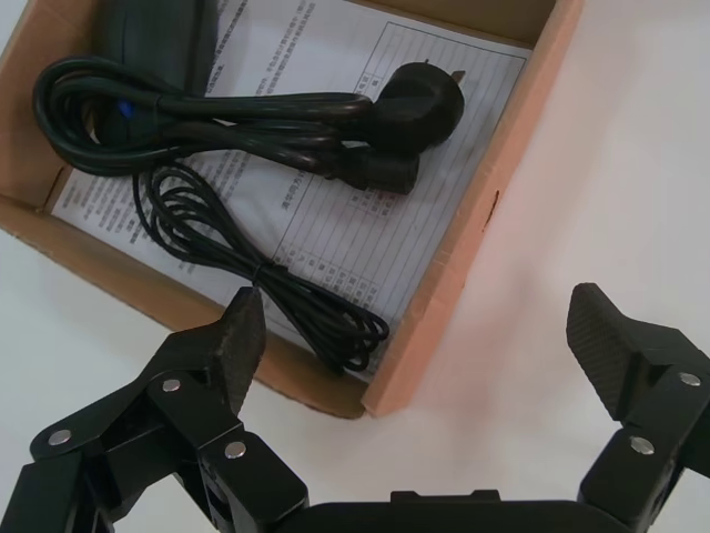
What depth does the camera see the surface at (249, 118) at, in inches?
8.3
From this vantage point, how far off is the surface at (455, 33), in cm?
21.8
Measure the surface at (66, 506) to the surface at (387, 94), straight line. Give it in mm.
170
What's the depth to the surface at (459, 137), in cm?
21.2
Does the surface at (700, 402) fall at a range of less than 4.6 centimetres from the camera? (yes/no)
no
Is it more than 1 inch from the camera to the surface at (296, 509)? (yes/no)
yes
